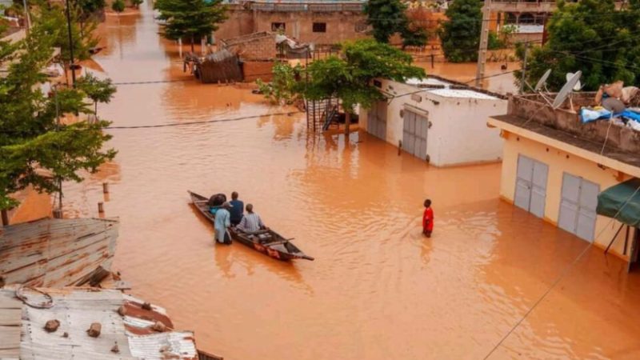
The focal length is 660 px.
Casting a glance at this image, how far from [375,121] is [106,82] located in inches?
439

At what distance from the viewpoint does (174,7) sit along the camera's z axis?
47.7 m

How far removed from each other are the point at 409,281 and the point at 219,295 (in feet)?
13.6

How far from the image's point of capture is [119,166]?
23156 millimetres

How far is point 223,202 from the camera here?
18344mm

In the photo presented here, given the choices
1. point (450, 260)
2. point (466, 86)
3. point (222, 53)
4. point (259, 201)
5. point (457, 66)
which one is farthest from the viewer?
point (457, 66)

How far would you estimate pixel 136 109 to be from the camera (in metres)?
32.3

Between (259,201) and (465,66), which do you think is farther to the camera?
(465,66)

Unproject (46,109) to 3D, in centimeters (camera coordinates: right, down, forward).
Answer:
(-586, -152, 1417)

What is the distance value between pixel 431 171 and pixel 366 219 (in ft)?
16.9

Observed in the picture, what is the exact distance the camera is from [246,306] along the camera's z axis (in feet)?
44.2

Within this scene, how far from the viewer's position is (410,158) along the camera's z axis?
24250 mm

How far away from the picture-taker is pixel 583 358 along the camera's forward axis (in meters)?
11.7

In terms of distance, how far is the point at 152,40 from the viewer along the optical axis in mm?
61125

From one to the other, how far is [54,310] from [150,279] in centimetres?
633

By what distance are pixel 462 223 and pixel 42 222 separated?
10507 mm

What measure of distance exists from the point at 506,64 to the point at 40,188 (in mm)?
38054

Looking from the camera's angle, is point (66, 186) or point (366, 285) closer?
point (366, 285)

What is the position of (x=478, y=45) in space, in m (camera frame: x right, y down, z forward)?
(11.52, -9.82, 48.19)

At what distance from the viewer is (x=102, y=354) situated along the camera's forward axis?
780 centimetres

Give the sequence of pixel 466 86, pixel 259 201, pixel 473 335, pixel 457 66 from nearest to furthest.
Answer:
pixel 473 335 → pixel 259 201 → pixel 466 86 → pixel 457 66

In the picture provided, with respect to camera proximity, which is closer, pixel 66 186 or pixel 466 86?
pixel 66 186

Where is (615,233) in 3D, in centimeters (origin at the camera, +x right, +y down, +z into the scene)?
(691, 124, 1545)
